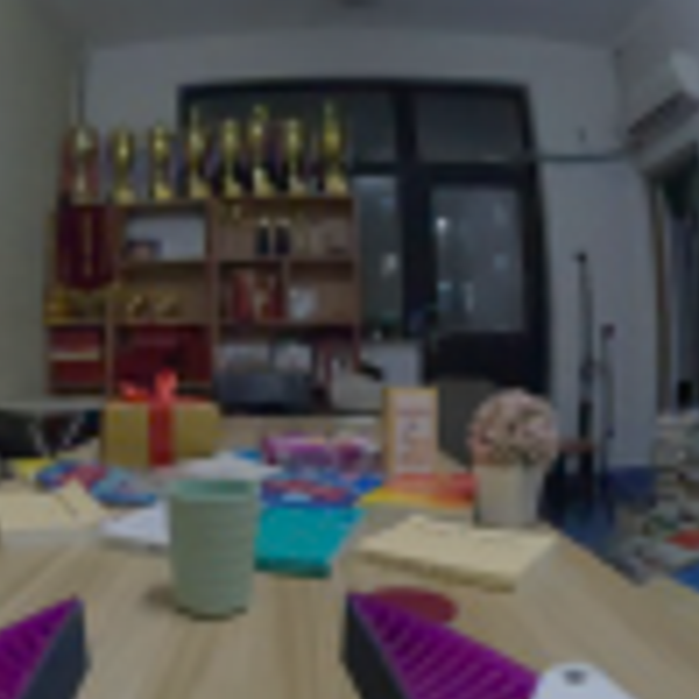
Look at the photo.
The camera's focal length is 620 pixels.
is the point at (45, 476) closer than 41cm to the camera
Reply YES or NO. NO
Is the pale grey-green cylindrical cup at pixel (215, 540) in excess of 70cm from the lens? Reply YES or NO. NO
Is the point at (349, 321) or is the point at (533, 476) the farther one from the camera? Use a full sentence. As for the point at (349, 321) and the point at (533, 476), the farther away is the point at (349, 321).
From the camera, how far is the point at (554, 180)? Use a full sentence. The z-distance from the camera to the point at (554, 180) is 399cm.
Does the point at (420, 67) lie beyond 580cm of the camera? Reply YES or NO. NO
